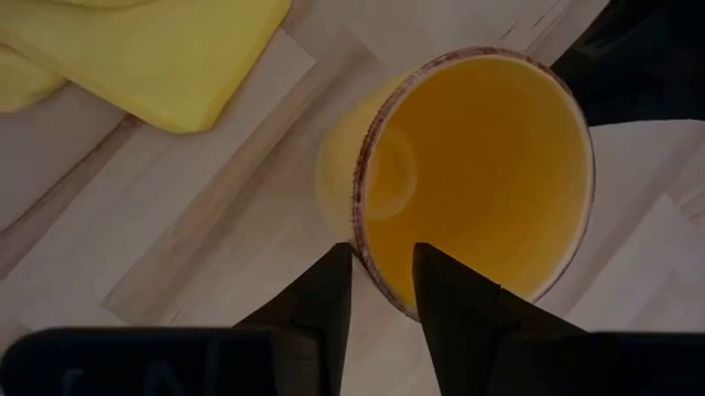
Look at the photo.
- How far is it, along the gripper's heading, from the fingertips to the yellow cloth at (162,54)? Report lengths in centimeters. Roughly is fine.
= 9
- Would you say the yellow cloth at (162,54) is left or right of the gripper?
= left
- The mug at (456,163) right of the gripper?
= Yes
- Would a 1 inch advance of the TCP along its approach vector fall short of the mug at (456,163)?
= Yes
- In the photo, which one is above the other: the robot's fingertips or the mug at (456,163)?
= The mug at (456,163)
